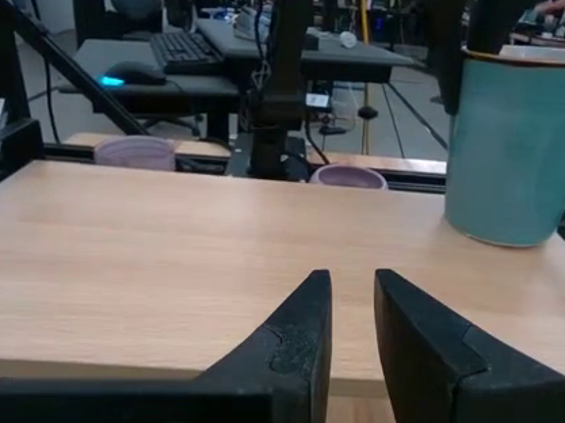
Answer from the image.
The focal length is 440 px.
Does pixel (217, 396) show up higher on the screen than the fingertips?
No.

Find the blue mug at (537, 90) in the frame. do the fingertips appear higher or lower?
Lower.

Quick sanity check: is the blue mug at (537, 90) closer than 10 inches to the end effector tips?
Yes.

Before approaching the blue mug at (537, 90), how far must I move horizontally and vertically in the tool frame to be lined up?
Right by 4.6 inches; up by 1.2 inches.

